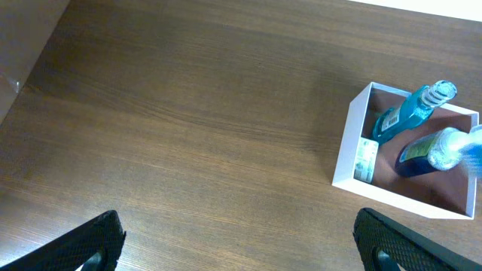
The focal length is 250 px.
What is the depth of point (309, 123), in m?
0.522
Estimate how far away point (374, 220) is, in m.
0.083
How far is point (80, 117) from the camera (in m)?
0.527
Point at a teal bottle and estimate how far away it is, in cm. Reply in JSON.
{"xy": [405, 117], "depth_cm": 40.6}
